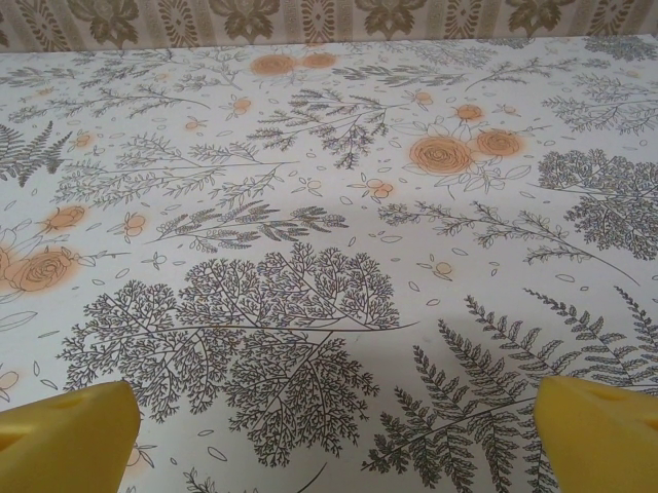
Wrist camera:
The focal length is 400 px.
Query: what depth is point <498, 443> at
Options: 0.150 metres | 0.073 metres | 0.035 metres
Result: 0.150 metres
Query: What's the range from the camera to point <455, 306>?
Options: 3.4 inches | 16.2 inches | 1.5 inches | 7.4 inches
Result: 7.4 inches
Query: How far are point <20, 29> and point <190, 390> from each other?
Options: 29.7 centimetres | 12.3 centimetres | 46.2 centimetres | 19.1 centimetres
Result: 46.2 centimetres
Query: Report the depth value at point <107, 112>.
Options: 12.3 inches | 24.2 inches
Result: 12.3 inches
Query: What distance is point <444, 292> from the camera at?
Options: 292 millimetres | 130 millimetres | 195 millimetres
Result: 195 millimetres
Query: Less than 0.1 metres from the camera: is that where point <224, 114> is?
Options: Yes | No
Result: No
